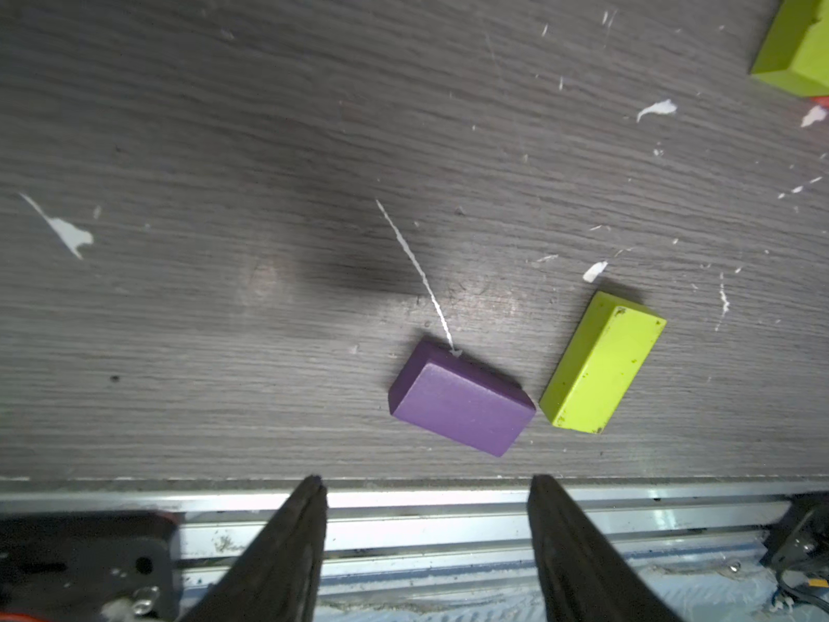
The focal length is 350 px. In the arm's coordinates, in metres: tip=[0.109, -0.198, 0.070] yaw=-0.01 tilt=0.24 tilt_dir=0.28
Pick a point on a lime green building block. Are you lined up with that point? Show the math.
Lime green building block: at (618, 332)
Going straight down, the gripper lands at: (389, 368)
Offset right in the picture ≈ 0.095 m
Offset up in the picture ≈ 0.014 m
Picture right, in the arm's axes = (cos(yaw), sin(yaw)) = (cos(-0.01), sin(-0.01)) = (1.000, -0.010)
Picture up, in the arm's axes = (-sin(yaw), cos(yaw)) = (0.010, 1.000)
Move = offset right * picture right + offset up * picture up = 0.095 * (1.000, -0.010) + 0.014 * (0.010, 1.000) = (0.095, 0.013) m
Goal = tip + move = (0.109, -0.198) + (0.095, 0.013) = (0.204, -0.185) m
Length of the move = sqrt(0.095^2 + 0.013^2) = 0.096 m
Lined up (within 0.02 m)? 0.096 >= 0.02, so no
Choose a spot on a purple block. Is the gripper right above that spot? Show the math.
Purple block: at (444, 395)
Going straight down, the gripper lands at: (389, 368)
Offset right in the picture ≈ 0.020 m
Offset up in the picture ≈ -0.006 m
Picture right, in the arm's axes = (cos(yaw), sin(yaw)) = (cos(-0.01), sin(-0.01)) = (1.000, -0.010)
Picture up, in the arm's axes = (-sin(yaw), cos(yaw)) = (0.010, 1.000)
Move = offset right * picture right + offset up * picture up = 0.020 * (1.000, -0.010) + (-0.006) * (0.010, 1.000) = (0.020, -0.006) m
Goal = tip + move = (0.109, -0.198) + (0.020, -0.006) = (0.129, -0.204) m
Length of the move = sqrt(0.020^2 + (-0.006)^2) = 0.021 m
Lined up (within 0.02 m)? 0.021 >= 0.02, so no
